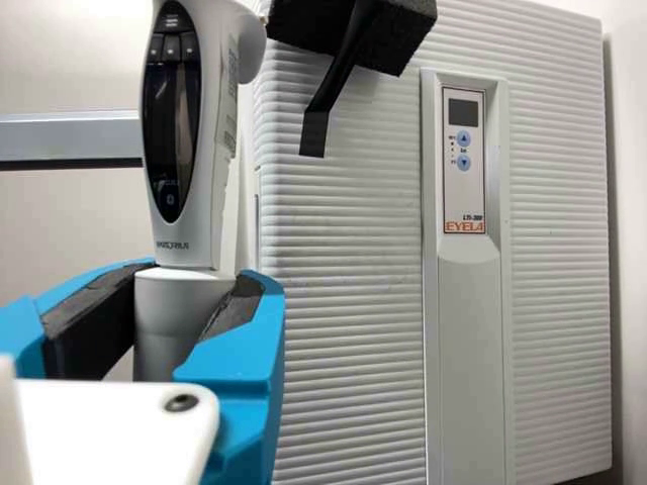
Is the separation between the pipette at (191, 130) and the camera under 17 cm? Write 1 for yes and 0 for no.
1
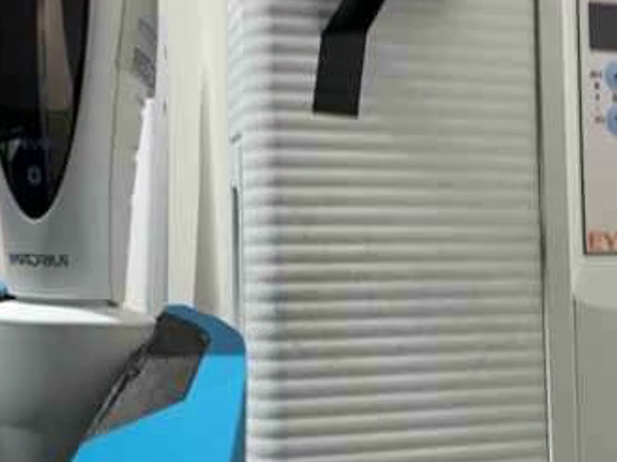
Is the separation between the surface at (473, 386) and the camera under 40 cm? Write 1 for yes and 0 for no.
1
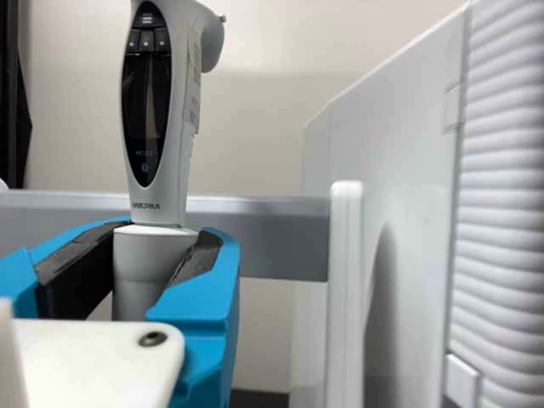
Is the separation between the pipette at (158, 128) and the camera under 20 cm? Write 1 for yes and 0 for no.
1
